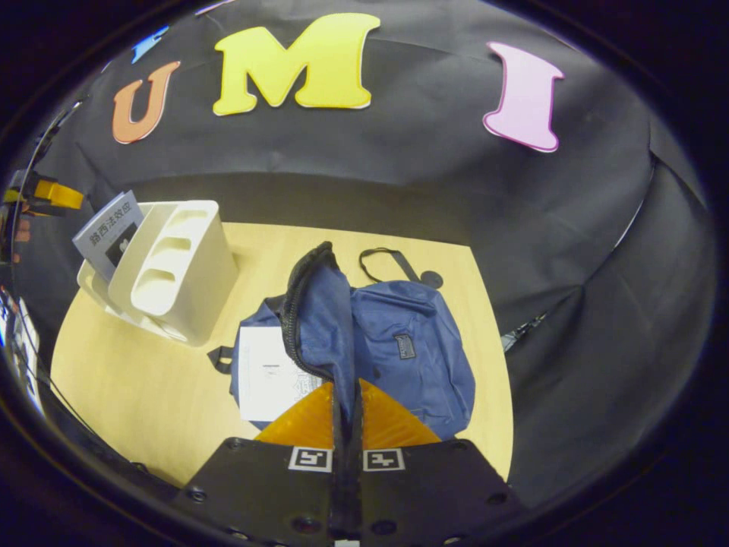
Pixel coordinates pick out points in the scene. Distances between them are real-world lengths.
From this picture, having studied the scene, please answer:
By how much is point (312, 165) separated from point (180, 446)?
671 mm

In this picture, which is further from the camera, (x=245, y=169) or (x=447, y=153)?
(x=245, y=169)

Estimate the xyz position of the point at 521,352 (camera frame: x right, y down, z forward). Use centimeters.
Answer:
(66.7, 34.8, 85.0)

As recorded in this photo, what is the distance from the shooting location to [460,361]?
0.36 meters

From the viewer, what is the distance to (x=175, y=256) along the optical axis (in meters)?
0.33

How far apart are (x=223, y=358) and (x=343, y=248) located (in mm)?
391

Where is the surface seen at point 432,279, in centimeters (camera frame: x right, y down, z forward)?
(15.7, 1.4, 56.2)

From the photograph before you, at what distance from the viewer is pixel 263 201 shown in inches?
22.40

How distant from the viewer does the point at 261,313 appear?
16.10 inches

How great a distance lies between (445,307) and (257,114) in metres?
0.58

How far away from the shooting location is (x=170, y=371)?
328 mm

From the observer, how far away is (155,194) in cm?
52.7

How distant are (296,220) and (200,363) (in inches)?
17.99

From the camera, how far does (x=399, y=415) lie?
8.9 cm

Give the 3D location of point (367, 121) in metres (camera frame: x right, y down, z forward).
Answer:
(0.013, -0.326, 0.393)

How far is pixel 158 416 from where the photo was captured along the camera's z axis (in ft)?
0.84

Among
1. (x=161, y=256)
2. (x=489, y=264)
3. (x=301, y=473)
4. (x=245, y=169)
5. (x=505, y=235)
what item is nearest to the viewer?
(x=301, y=473)

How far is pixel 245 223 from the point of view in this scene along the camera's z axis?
0.65 meters

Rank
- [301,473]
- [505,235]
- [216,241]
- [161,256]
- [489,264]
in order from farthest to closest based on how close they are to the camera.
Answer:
[489,264] → [505,235] → [216,241] → [161,256] → [301,473]

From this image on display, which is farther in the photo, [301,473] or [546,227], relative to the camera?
[546,227]

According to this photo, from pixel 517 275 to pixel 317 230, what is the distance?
579 mm

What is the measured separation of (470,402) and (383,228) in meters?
0.49

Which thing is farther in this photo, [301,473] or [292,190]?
[292,190]
